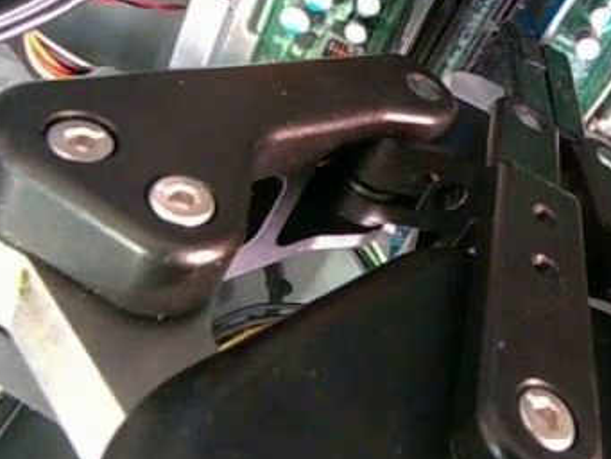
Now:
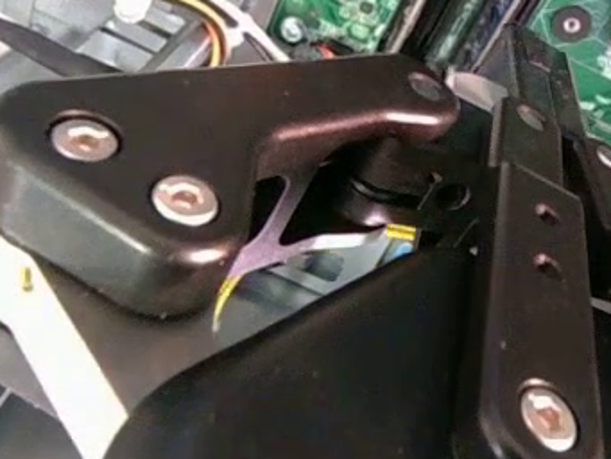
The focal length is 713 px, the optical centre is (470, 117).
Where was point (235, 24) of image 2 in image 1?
hidden
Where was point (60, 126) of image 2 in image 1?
on the gripper
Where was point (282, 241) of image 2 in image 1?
on the gripper
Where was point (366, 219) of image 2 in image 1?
on the gripper
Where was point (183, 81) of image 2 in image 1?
on the gripper
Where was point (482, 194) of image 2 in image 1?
on the gripper
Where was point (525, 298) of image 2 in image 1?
on the gripper
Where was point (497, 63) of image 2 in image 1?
hidden
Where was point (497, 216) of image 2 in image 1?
on the gripper
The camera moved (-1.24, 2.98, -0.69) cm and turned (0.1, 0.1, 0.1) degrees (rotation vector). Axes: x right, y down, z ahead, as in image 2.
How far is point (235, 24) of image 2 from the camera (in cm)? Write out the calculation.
Match in image 1: hidden, so can't triangulate
Depth ≈ 20.7 cm
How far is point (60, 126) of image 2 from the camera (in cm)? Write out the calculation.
Match in image 1: it moves with the camera, so can't triangulate
Depth ≈ 7.5 cm
